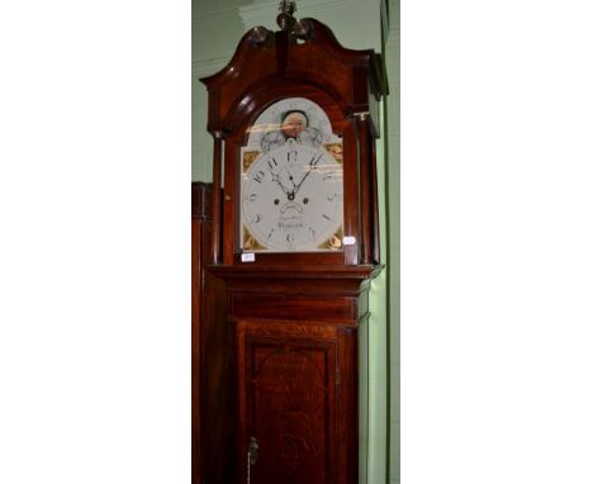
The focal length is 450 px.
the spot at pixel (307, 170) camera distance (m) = 1.4
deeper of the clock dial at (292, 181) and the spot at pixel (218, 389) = spot at pixel (218, 389)
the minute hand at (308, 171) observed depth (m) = 1.4
